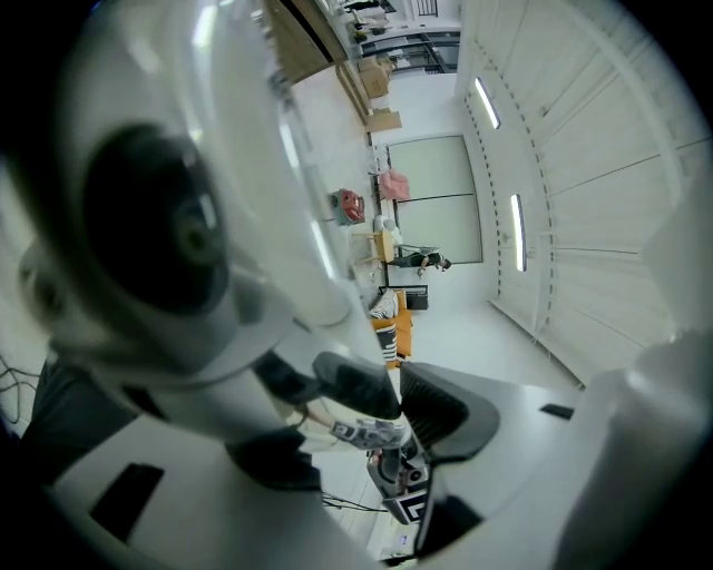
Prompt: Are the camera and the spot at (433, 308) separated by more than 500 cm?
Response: no

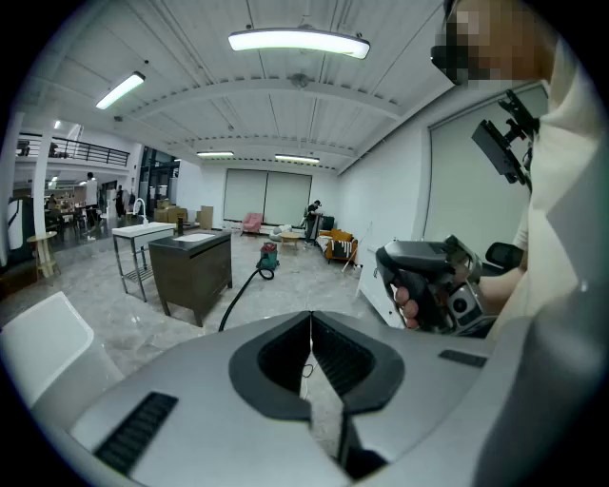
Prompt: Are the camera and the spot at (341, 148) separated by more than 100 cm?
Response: yes

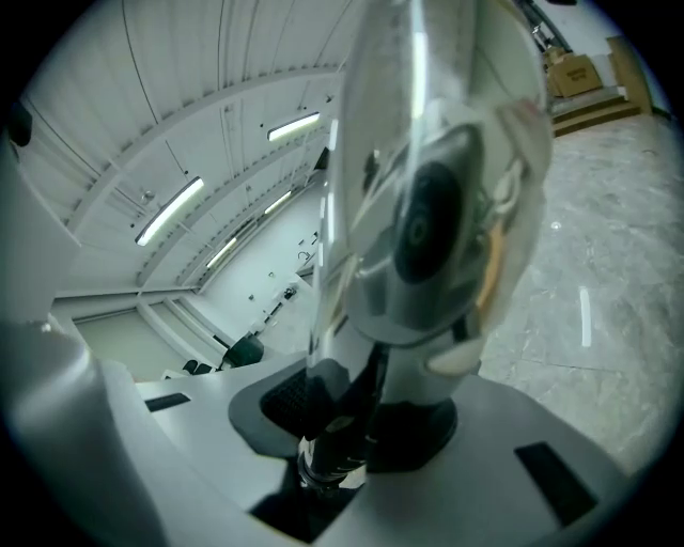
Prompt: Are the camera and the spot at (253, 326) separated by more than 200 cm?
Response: yes

